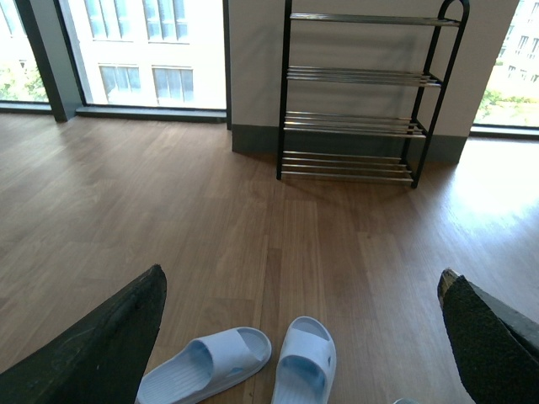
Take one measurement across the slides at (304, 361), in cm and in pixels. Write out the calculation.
Actual span ≈ 10.2 cm
Edge pixels: (279, 358), (335, 366)
Apparent span = sqrt((335 - 279)^2 + (366 - 358)^2) = 57 px
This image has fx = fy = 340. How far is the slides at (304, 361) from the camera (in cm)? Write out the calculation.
Distance = focal length * actual span / apparent span = 340 * 10.2 / 57 = 60.8 cm
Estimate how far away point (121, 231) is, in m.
0.965
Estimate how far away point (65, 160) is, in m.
1.410
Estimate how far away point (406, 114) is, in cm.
130.4
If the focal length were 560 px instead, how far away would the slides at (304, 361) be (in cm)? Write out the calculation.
Distance = focal length * actual span / apparent span = 560 * 10.2 / 57 = 100.2 cm
